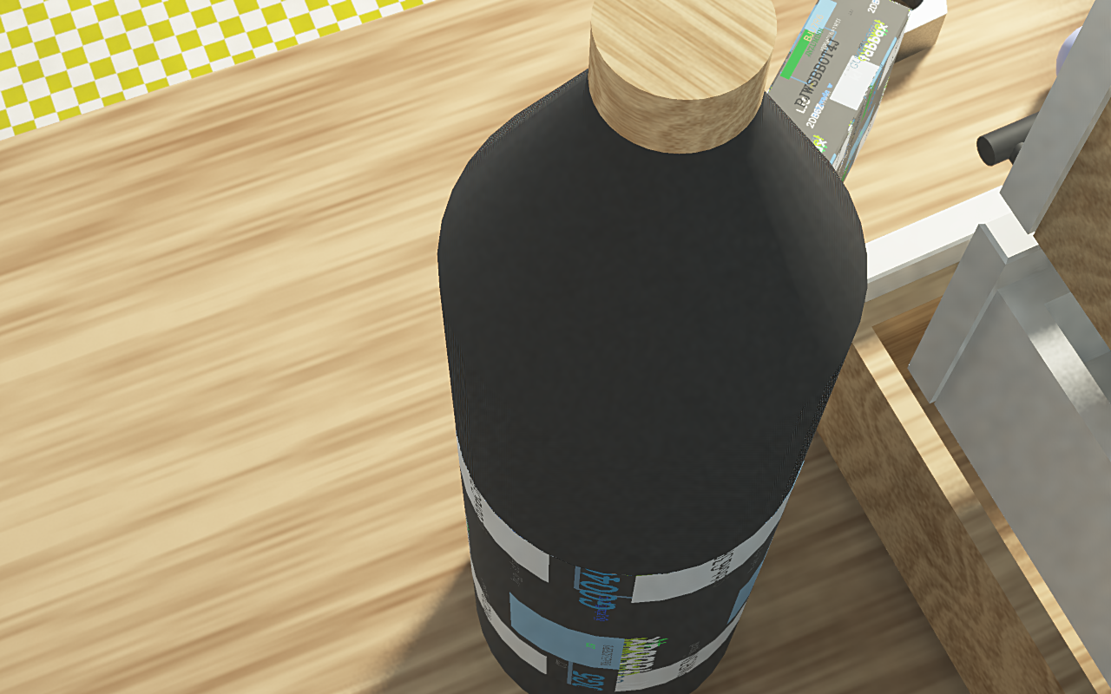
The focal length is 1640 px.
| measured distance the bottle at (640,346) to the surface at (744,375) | 2.2 cm. |
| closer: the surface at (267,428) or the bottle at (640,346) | The bottle at (640,346). |
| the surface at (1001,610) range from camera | 47.0 cm. |
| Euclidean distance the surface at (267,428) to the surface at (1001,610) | 25.2 cm. |
